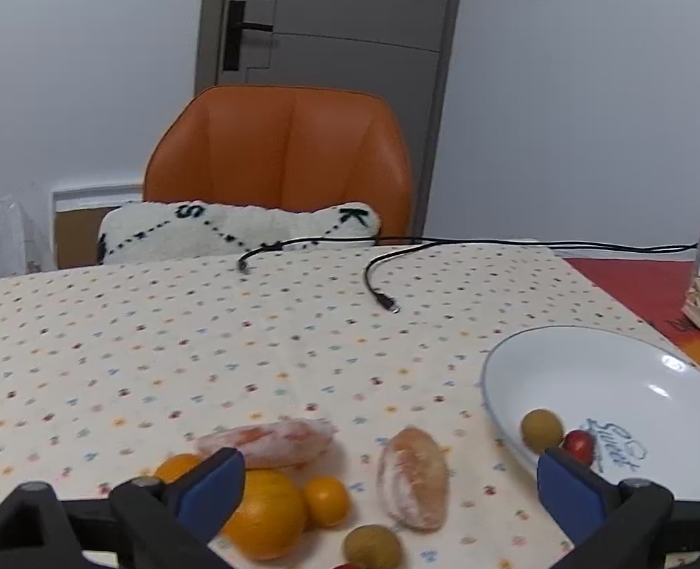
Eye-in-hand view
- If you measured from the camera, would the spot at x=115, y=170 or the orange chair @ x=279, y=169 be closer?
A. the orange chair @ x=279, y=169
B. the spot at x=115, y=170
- A
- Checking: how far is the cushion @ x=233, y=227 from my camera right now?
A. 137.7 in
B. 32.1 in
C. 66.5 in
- B
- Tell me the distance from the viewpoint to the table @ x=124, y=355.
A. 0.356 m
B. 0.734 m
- A
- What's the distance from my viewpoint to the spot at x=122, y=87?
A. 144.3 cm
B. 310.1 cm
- A
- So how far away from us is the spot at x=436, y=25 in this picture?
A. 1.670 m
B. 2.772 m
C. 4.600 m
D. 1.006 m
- A
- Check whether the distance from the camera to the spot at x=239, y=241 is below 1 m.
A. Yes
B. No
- A
